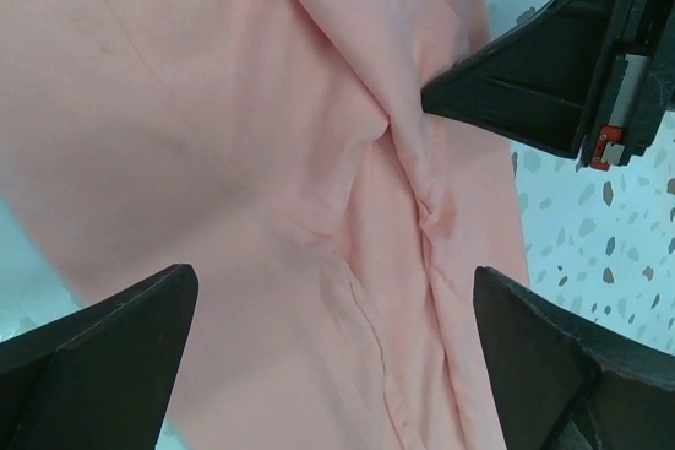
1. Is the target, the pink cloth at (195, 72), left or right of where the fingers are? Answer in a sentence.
Compared with the jaws, the pink cloth is off to the left.
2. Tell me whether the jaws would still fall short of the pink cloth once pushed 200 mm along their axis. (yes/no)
no
